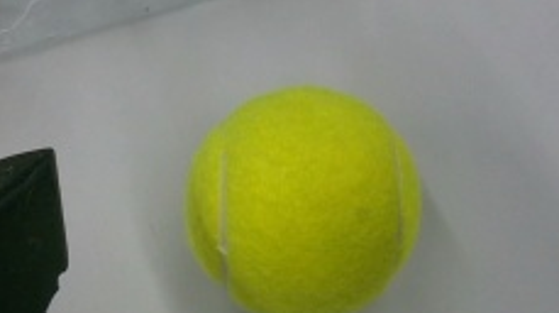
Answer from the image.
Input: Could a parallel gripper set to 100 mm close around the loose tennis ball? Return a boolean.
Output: True
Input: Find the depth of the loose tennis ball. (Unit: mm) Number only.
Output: 123
